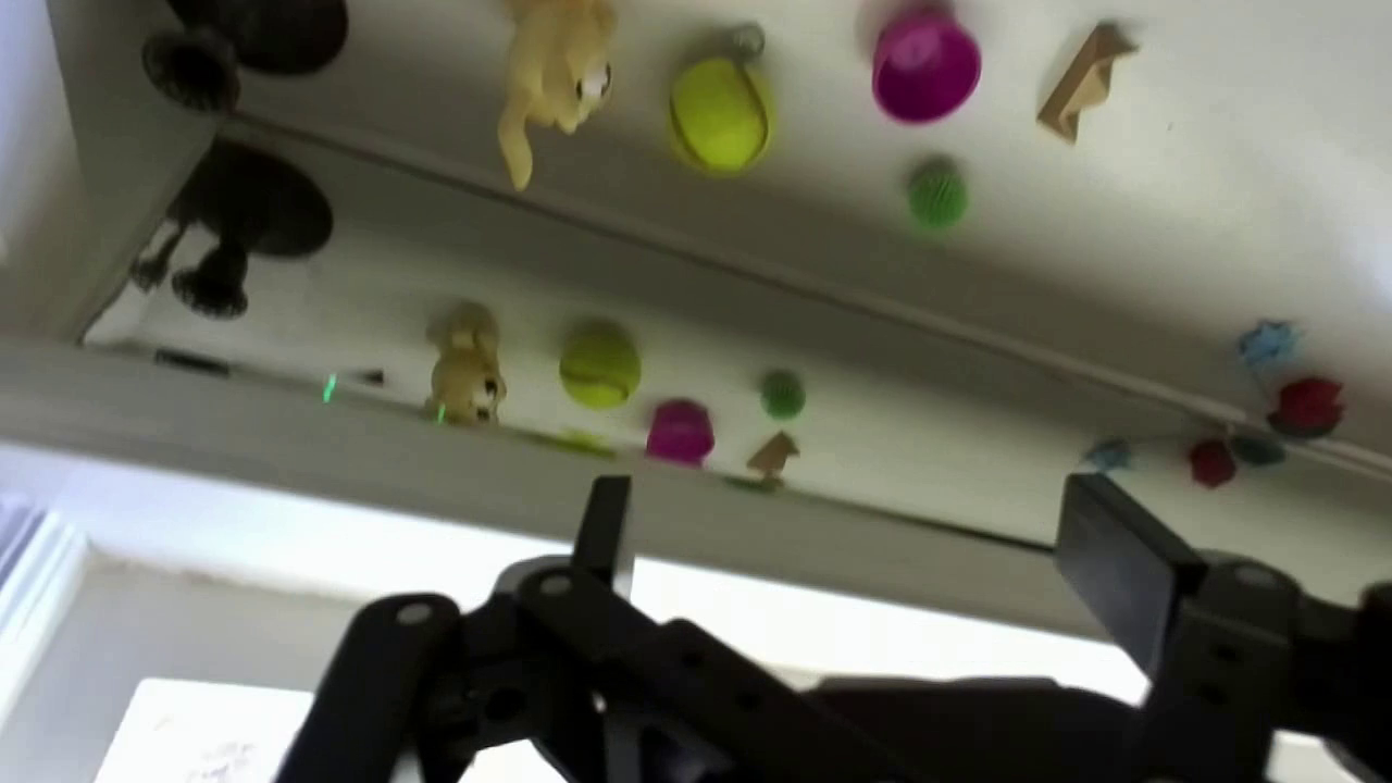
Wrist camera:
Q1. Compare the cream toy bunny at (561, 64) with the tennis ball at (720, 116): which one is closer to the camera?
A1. cream toy bunny

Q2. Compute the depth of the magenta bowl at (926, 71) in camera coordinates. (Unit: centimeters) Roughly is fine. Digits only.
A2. 45

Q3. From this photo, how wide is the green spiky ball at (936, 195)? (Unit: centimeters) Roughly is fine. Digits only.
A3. 4

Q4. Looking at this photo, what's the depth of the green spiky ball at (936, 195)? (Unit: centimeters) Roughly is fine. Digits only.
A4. 52

